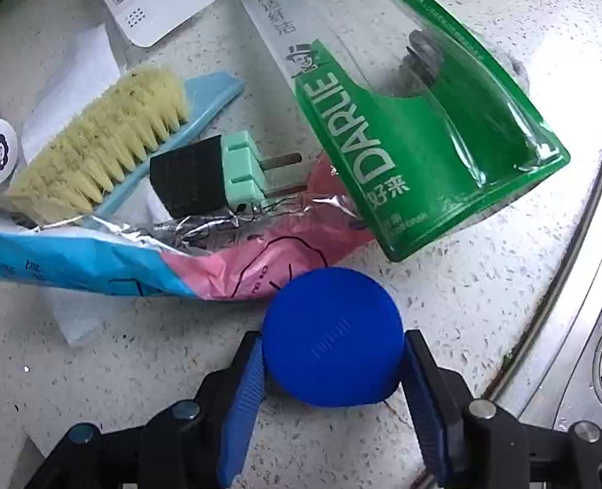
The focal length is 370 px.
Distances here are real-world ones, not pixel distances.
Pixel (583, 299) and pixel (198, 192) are 6.2 inches apart.
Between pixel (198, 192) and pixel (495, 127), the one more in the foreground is pixel (495, 127).
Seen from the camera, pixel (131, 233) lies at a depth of 3.5 inches.
